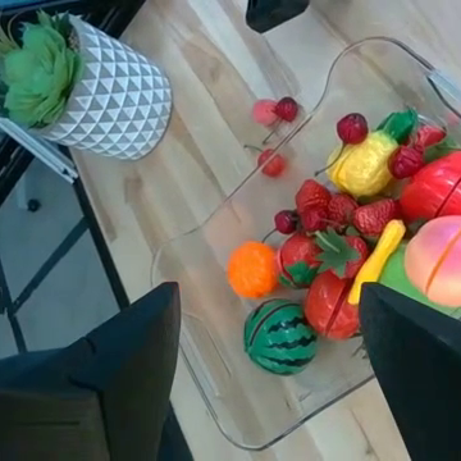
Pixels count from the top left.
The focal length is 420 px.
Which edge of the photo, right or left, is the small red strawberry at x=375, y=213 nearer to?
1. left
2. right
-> 2
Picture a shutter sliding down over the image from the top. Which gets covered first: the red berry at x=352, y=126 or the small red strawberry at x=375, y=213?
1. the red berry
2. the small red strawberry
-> 1
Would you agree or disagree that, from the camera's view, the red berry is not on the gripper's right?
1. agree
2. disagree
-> 2
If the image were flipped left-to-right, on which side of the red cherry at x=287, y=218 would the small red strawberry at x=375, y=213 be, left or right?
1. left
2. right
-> 1
